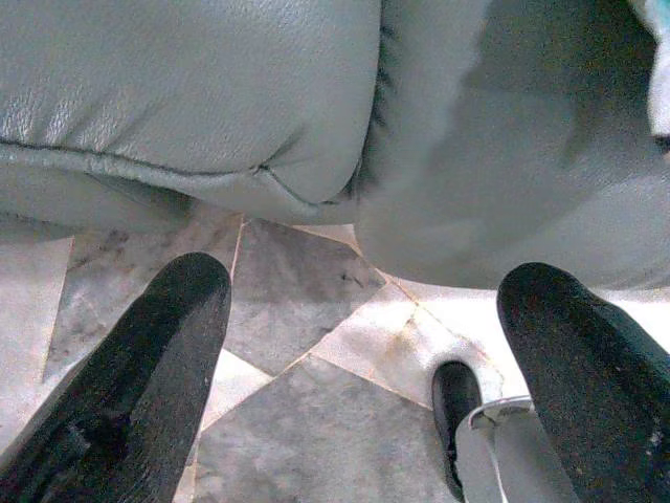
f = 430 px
please estimate depth for the stone-tiled floor at (305, 420) 65.1 cm
Report the depth value at the point at (420, 208). 23.7 cm
For this image, is the point at (360, 232) less than 62 cm away from the camera? Answer yes or no. yes
